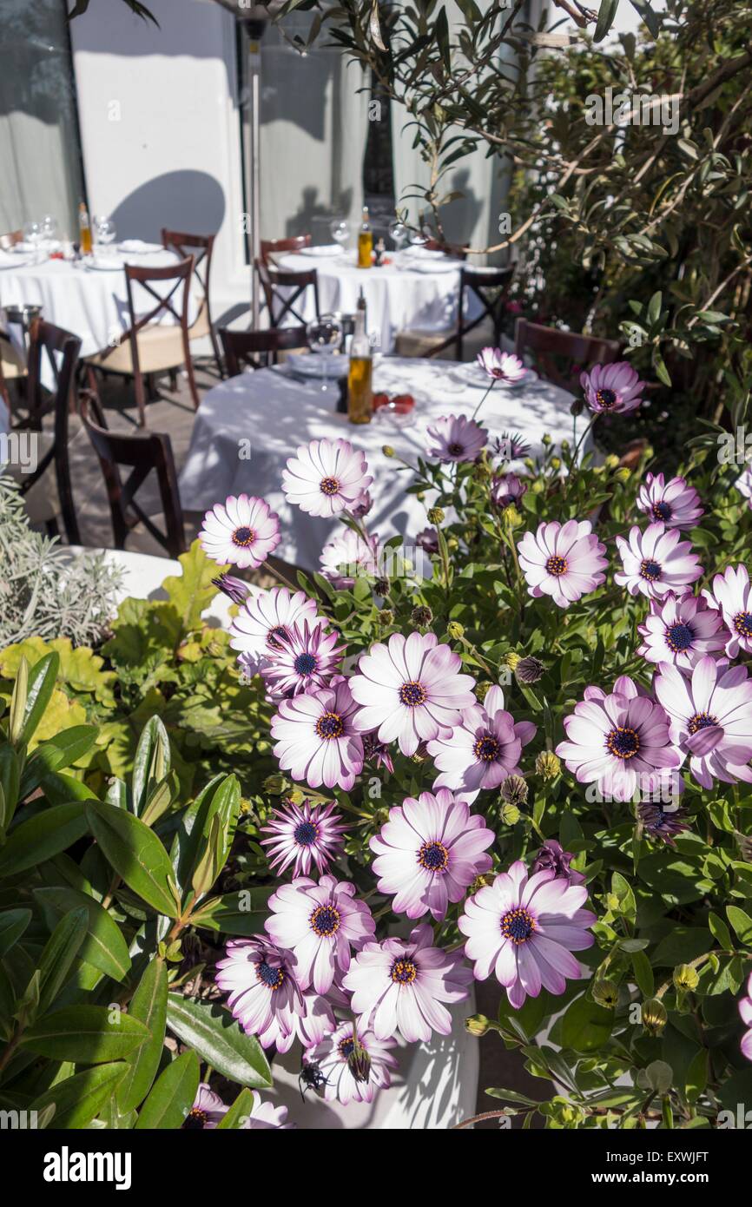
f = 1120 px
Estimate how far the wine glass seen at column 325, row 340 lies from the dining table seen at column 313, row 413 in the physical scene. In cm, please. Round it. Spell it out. Thirty-six centimetres
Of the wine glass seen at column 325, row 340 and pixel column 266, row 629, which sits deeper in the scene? The wine glass seen at column 325, row 340
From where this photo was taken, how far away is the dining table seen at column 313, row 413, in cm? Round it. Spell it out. Two hundred seventy-four centimetres
